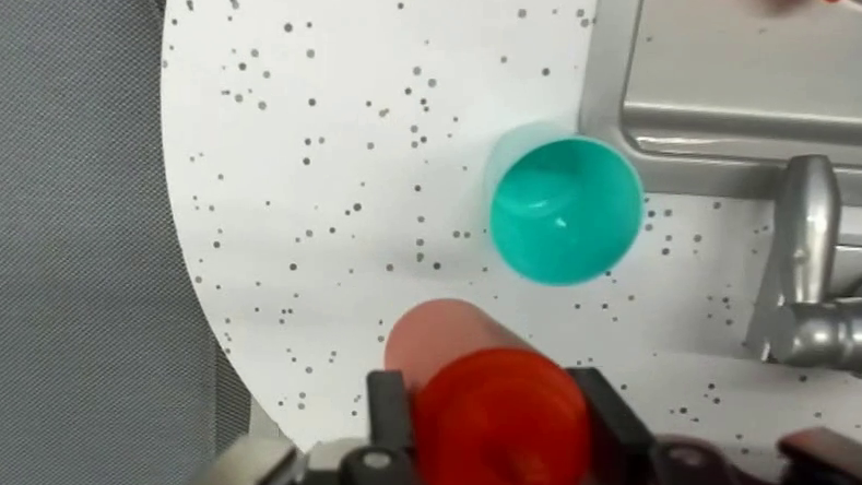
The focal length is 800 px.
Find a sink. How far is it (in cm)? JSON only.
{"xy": [617, 37], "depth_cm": 28.6}
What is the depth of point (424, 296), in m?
0.338
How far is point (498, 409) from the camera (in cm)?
15.2
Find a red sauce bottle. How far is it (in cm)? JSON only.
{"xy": [502, 457], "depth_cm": 15.2}
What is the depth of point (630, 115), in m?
0.356
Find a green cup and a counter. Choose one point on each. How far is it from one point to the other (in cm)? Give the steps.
Green cup: pixel (565, 212), depth ~ 25.4 cm
Counter: pixel (359, 69), depth ~ 30.6 cm
Offset across the image ~ 9.0 cm
Depth offset = 30.6 - 25.4 = 5.2 cm
Straight-line distance = sqrt(offset across the image**2 + depth offset**2) = sqrt(9.0**2 + 5.2**2) = 10.4 cm
